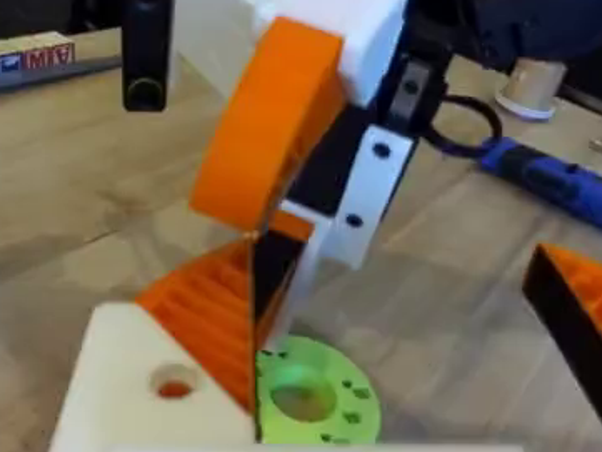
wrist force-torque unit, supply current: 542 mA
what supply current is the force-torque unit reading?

542 mA

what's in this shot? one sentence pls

A close-up from a gripper camera showing orange and white gripper parts over a wooden surface, with a ring-shaped disc underneath and a few items behind.

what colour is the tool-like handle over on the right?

Blue and black

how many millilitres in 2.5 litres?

2500 mL

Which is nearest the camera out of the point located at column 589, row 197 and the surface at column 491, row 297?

surface at column 491, row 297

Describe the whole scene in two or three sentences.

Orange, white and black gripper parts fill much of the view above a light wooden surface. A disc with a hole in the middle and dark markings sits partly hidden below them. Behind are a tool-like handle, a dark loop, a small tan cup-like item and something with red lettering, all a bit blurry.

